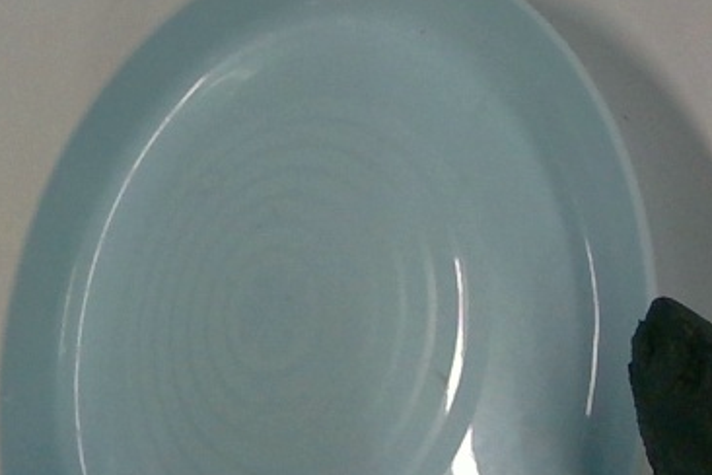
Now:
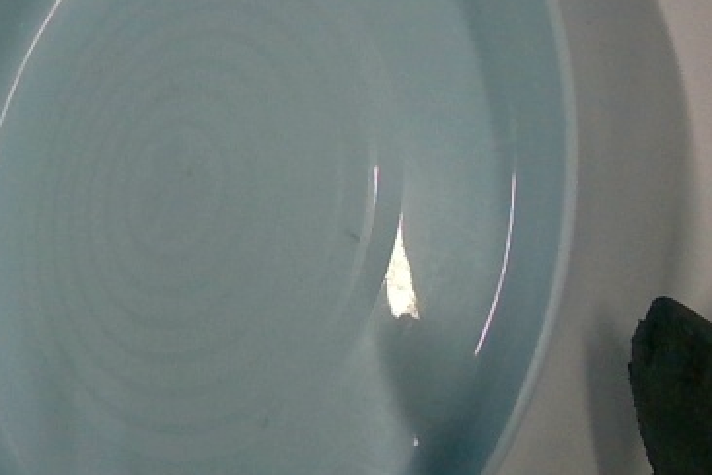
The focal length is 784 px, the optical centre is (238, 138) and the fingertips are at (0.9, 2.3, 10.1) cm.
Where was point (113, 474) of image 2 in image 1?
out of view
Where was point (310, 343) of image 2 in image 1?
[399, 473]
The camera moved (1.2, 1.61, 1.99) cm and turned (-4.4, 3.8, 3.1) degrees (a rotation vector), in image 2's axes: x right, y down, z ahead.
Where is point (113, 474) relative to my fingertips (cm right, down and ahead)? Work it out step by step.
Same point in image 1: out of view, so can't triangulate
Depth by eye ≈ 17.1 cm
Right of the camera = (x − centre x) × depth / focal length = (113 − 238) × 17.1 / 784 = -2.7 cm
Down from the camera = (y − centre y) × depth / focal length = (474 − 138) × 17.1 / 784 = 7.3 cm
Offset = (right, down, depth) − fingertips = (-2.7, 7.3, 17.1) − (0.9, 2.3, 10.1) = (-3.6, 5.0, 7.0) cm
Between the fingers? no
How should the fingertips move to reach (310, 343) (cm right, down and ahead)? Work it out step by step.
Same point in image 1: (399, 473)
Lens distortion: small
Without the rotation = (399, 473) rotated by (4.4, -3.8, -3.1) degrees = (357, 393)
Shift in y = 393 − 343 = 50 px
Pixels from centre = 393 − 138 = 255 px
Depth = (focal length × move down − pixels from centre × move ahead) / shift = (784 × 1.61 − 255 × 1.99) / 50 = (1262.24 − 507.45) / 50 = 754.79 / 50 = 15.1 cm
Right of the camera = (x − centre x) × depth / focal length = (310 − 238) × 15.1 / 784 = 1.4 cm
Down from the camera = (y − centre y) × depth / focal length = (343 − 138) × 15.1 / 784 = 3.9 cm
Offset = (right, down, depth) − fingertips = (1.4, 3.9, 15.1) − (0.9, 2.3, 10.1) = (0.5, 1.6, 5.0) cm
Between the fingers? no
